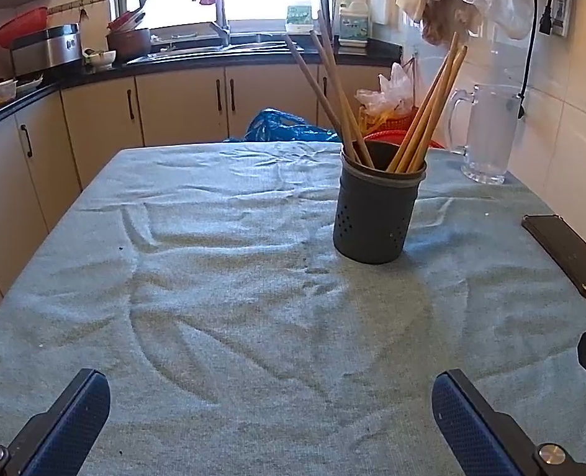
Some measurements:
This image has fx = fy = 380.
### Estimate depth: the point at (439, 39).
About 99.7 centimetres from the camera.

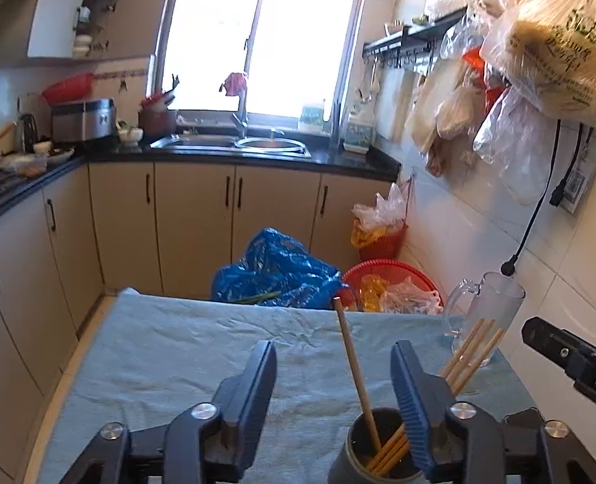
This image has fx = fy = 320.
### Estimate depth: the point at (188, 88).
About 170.4 centimetres from the camera.

